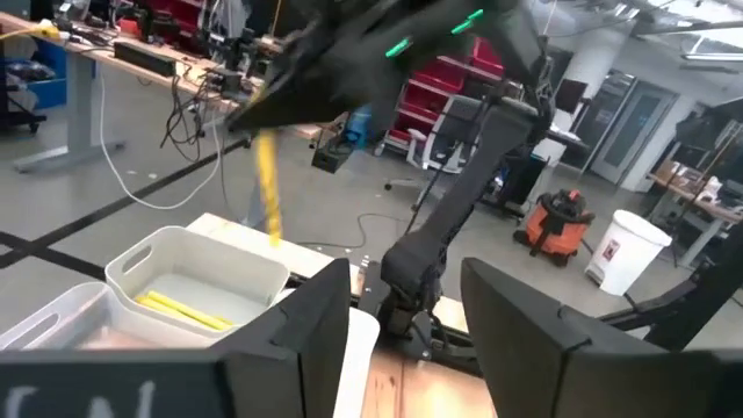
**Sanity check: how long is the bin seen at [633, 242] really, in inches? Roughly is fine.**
Estimated 26 inches.

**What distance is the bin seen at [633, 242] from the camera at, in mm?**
Somewhere near 2928 millimetres.

